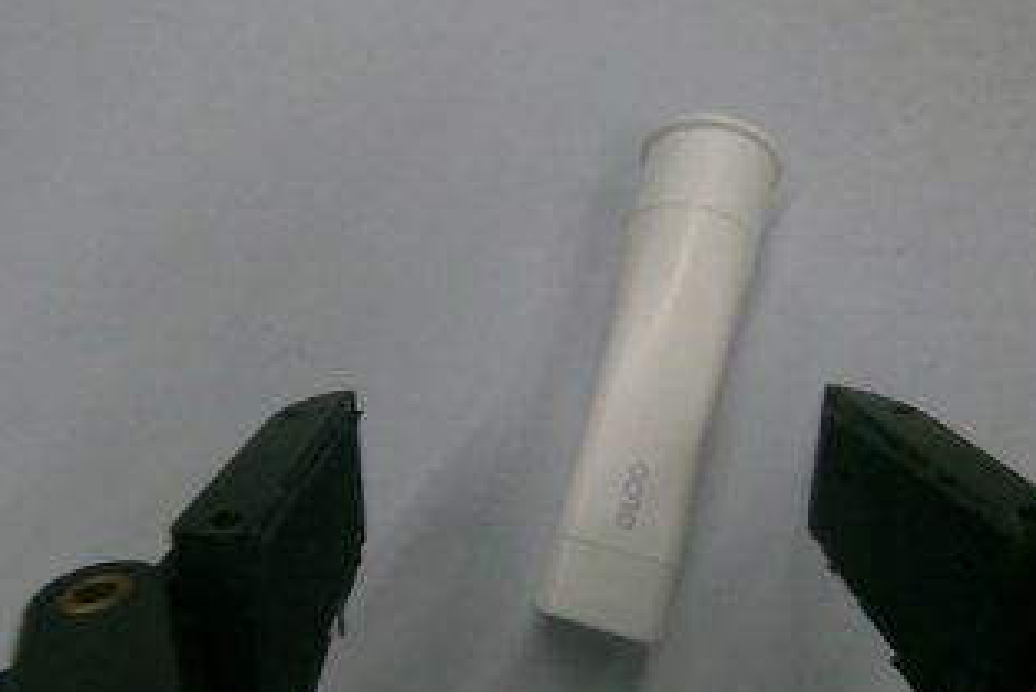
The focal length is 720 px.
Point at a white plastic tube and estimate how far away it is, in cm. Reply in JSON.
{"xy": [696, 223], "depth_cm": 12.1}
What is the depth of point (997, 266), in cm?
14.0
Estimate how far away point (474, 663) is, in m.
0.123
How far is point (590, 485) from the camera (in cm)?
11.0
